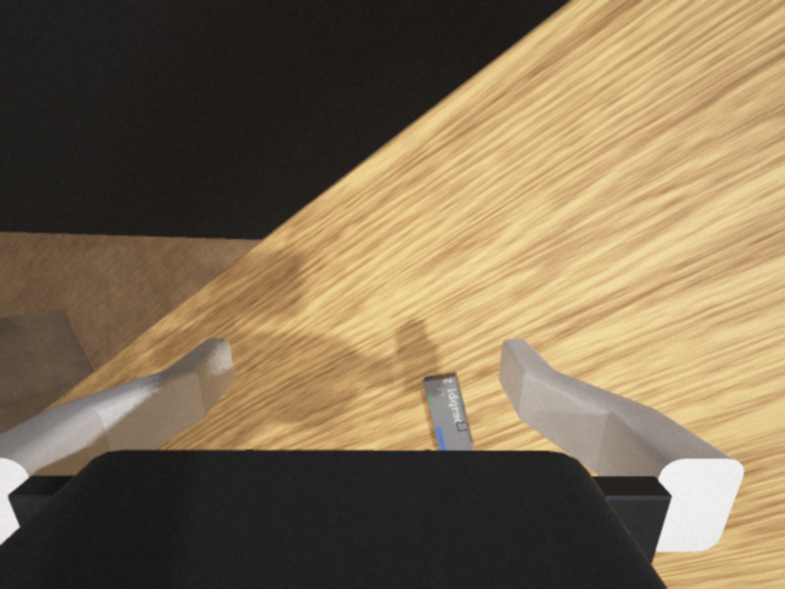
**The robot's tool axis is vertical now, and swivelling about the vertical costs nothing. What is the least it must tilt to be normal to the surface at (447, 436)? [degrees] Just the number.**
0

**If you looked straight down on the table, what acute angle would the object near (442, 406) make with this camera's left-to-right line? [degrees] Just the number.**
76

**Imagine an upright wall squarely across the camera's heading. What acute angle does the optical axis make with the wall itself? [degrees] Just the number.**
21

